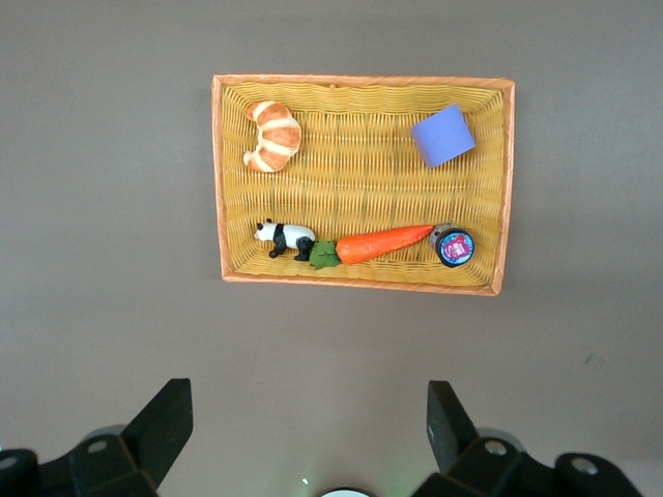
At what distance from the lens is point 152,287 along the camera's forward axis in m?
0.66

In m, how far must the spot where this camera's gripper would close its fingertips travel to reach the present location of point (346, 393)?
0.53

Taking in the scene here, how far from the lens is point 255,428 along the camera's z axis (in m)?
0.69

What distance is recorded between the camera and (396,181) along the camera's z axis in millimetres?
596

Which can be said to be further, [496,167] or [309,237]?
[309,237]

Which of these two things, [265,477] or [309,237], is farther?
[265,477]

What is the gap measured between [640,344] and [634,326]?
0.03 metres

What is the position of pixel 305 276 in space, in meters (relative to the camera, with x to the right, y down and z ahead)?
(-0.043, 0.035, 0.580)

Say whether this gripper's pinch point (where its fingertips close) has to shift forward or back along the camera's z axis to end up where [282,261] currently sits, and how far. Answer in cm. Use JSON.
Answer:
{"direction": "forward", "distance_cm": 44.5}

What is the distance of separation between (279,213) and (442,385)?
0.50 m

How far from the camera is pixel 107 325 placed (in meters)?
0.68

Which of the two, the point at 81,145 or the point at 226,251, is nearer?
the point at 226,251

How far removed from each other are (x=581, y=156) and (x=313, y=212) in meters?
0.40

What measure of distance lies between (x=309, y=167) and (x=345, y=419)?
418 millimetres

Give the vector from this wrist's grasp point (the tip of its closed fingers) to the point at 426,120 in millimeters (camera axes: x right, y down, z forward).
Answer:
(130, -235, 359)

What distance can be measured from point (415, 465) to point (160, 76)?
29.38 inches

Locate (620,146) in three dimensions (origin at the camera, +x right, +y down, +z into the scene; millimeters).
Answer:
(403, -151, 563)

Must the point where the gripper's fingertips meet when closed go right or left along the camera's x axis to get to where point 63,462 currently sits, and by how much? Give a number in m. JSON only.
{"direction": "left", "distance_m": 0.060}

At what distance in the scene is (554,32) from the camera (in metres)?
0.55

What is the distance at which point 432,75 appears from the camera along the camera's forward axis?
56.8cm

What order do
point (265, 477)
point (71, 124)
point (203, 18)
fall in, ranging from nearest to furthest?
point (203, 18) → point (71, 124) → point (265, 477)

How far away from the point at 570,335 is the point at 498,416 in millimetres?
172

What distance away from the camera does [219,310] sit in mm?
656

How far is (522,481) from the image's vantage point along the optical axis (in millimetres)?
97

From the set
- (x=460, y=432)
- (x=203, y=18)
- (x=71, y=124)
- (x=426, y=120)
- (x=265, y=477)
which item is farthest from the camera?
(x=265, y=477)

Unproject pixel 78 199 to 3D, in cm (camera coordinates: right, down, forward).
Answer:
(-41.5, -8.7, 64.4)

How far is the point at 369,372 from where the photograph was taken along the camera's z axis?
0.65 m
